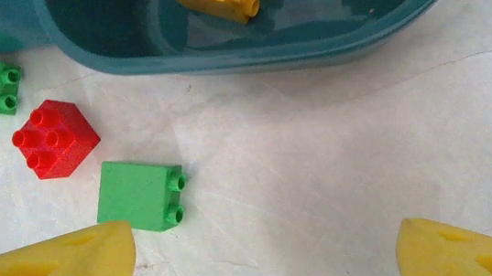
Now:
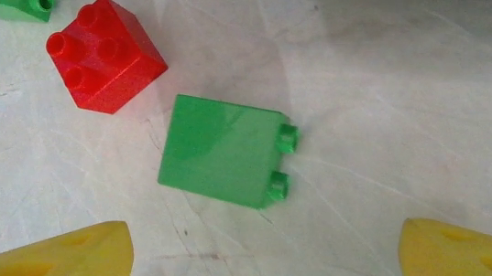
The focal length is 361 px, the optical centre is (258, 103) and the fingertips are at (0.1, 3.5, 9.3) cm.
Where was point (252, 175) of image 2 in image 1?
[154, 210]
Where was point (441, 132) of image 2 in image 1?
[273, 163]
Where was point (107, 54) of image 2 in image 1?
[52, 142]
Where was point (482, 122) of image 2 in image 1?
[296, 154]
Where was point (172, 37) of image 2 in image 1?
[101, 116]
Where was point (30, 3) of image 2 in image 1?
out of view
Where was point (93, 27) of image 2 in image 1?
[41, 124]
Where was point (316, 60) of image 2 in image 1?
[193, 123]
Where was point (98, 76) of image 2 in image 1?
[50, 156]
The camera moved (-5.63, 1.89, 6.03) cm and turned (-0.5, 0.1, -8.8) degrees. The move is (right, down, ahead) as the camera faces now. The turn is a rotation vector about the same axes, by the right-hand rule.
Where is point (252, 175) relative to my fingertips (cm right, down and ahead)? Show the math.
Match in image 1: (154, 210)
Lens distortion: small
With the camera's turn undone = (154, 210) rotated by (0.5, -0.1, 8.8) degrees = (139, 189)
Shift in x = 139 − 252 = -113 px
Pixels from centre = 139 − 258 = -119 px
Depth = (focal length × move right − pixels from centre × move ahead) / shift = (361 × (-5.63) − (-119) × 6.03) / (-113) = (-2032.43 − (-717.57)) / (-113) = -1314.86 / (-113) = 11.6 cm
Right of the camera = (x − centre x) × depth / focal length = (252 − 258) × 11.6 / 361 = -0.2 cm
Down from the camera = (y − centre y) × depth / focal length = (175 − 103) × 11.6 / 361 = 2.3 cm
From the fingertips = (right, down, depth) − fingertips = (-0.2, 2.3, 11.6) − (0.1, 3.5, 9.3) = (-0.3, -1.2, 2.3) cm
If I closed now, would that point be between the fingertips? no
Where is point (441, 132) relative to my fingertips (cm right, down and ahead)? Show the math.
Match in image 1: (273, 163)
Lens distortion: small
With the camera's turn undone = (273, 163) rotated by (0.5, -0.1, 8.8) degrees = (263, 161)
Shift in x = 263 − 441 = -178 px
Pixels from centre = 263 − 258 = 5 px
Depth = (focal length × move right − pixels from centre × move ahead) / shift = (361 × (-5.63) − 5 × 6.03) / (-178) = (-2032.43 − 30.15) / (-178) = -2062.58 / (-178) = 11.6 cm
Right of the camera = (x − centre x) × depth / focal length = (441 − 258) × 11.6 / 361 = 5.9 cm
Down from the camera = (y − centre y) × depth / focal length = (132 − 103) × 11.6 / 361 = 0.9 cm
From the fingertips = (right, down, depth) − fingertips = (5.9, 0.9, 11.6) − (0.1, 3.5, 9.3) = (5.8, -2.6, 2.3) cm
If I closed now, would that point be between the fingertips? no
